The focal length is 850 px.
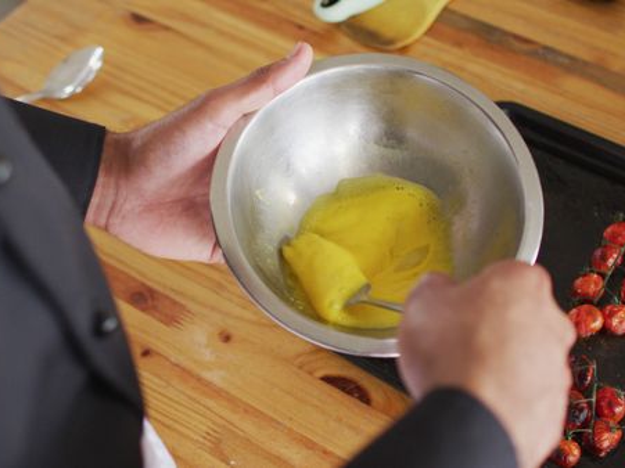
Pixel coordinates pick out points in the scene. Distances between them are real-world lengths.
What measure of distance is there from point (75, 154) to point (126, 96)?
26cm

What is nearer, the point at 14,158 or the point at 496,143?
the point at 14,158

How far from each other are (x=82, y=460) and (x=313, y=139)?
0.37m

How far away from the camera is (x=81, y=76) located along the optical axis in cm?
97

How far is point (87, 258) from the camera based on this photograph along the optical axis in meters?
0.48

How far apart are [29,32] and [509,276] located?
30.2 inches

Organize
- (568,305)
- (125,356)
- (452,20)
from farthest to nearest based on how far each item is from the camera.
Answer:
(452,20), (568,305), (125,356)

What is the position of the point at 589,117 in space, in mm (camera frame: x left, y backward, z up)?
(-307, -936, 130)

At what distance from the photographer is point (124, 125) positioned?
96cm

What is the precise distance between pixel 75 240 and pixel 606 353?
1.69 ft

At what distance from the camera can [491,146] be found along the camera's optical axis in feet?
2.28

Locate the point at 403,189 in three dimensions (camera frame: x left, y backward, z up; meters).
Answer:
(-0.08, -0.75, 0.04)

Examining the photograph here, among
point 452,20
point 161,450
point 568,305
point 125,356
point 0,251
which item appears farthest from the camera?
point 452,20

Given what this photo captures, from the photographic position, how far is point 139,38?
1.02 meters

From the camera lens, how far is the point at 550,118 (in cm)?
91

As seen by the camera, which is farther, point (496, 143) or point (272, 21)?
point (272, 21)

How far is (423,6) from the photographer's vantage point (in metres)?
1.01

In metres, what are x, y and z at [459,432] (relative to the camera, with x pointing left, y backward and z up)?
(-0.07, -0.43, -0.10)

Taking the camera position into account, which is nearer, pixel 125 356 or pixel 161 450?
pixel 125 356

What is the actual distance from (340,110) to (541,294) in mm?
321

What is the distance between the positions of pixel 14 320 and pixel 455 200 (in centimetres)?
42

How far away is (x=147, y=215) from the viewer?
79cm

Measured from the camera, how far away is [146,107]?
972 mm
